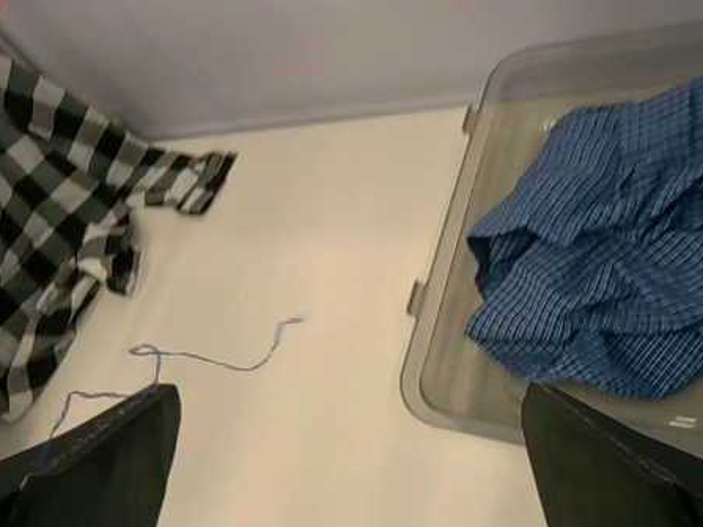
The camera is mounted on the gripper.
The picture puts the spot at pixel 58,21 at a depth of 34.6 inches.
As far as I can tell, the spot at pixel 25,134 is 34.8 inches from the camera.
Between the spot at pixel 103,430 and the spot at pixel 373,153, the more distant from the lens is the spot at pixel 373,153.
